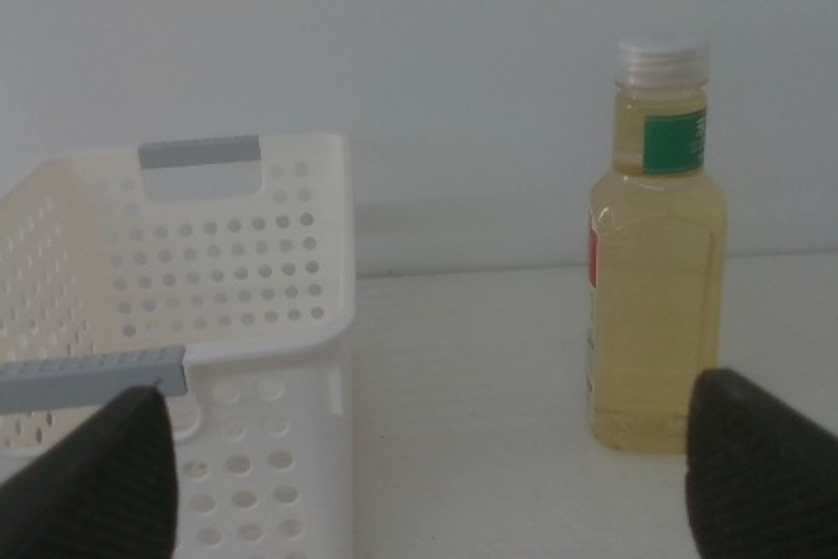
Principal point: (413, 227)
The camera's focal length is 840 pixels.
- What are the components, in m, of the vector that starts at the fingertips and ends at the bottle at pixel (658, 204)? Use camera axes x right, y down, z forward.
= (0.101, -0.039, 0.243)
